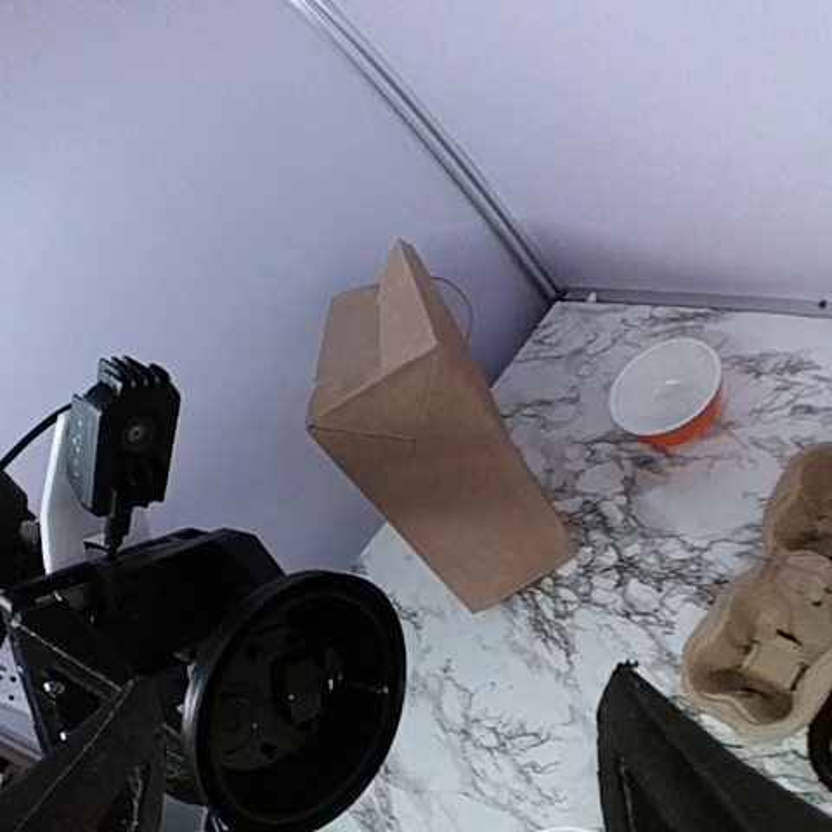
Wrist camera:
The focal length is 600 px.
[request] If the photo were flipped vertically, which side would the brown pulp cup carrier be on, right or left?
[A] right
[B] left
[reply] A
[request] If the image were mistakenly rotated a full 360 degrees, which side of centre would the brown pulp cup carrier land on, left or right?
[A] right
[B] left
[reply] A
